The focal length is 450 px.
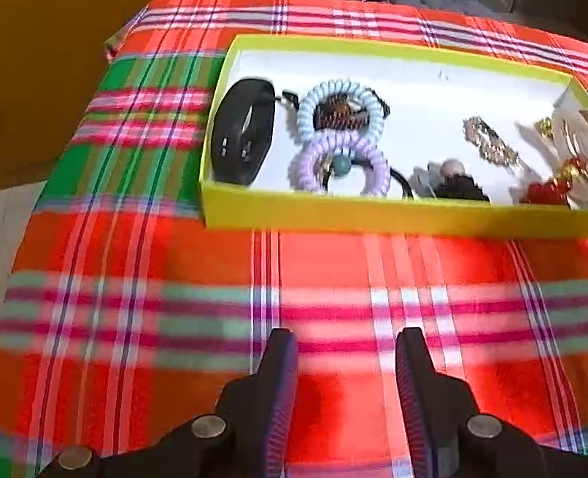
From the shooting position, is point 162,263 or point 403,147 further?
point 403,147

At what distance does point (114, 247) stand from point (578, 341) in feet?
0.816

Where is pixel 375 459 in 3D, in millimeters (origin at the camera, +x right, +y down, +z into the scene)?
(31, 91, 168)

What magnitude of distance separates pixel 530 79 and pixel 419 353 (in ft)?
0.999

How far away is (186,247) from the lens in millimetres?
224

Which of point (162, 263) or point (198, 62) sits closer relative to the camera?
point (162, 263)

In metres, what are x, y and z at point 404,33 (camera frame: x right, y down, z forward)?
(0.098, -0.190, 0.375)

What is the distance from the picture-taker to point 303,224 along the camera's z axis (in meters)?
0.227

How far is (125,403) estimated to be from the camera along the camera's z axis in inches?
6.93

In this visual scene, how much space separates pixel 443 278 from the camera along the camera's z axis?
0.727ft

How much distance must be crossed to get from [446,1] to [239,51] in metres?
0.817

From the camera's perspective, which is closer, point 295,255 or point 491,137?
point 295,255

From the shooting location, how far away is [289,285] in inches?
8.48

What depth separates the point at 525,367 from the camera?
0.631 ft

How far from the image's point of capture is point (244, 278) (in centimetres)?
21.6

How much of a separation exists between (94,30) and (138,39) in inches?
15.98

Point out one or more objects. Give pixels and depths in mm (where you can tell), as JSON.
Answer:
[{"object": "red beads", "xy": [546, 192], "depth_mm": 232}, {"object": "plaid tablecloth", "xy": [325, 297], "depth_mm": 213}, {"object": "black band", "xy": [244, 141]}, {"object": "purple coil hair tie", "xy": [337, 168]}]

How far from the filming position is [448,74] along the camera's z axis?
31.5 cm
